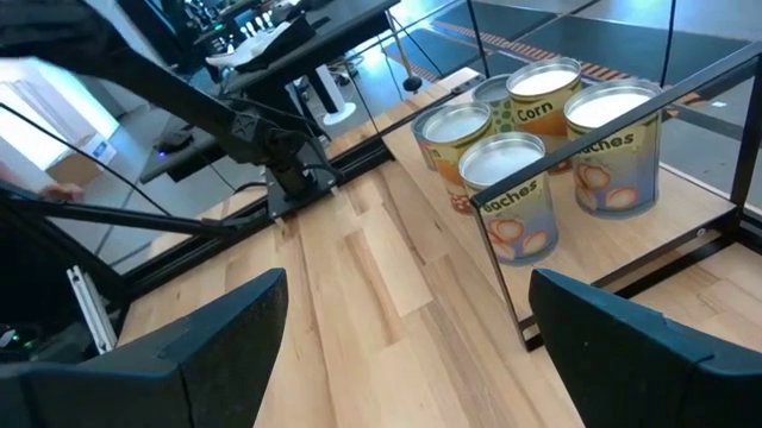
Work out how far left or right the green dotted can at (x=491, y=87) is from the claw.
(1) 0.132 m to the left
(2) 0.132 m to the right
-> 2
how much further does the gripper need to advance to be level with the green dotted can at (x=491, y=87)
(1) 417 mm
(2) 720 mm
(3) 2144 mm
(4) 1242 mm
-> 1
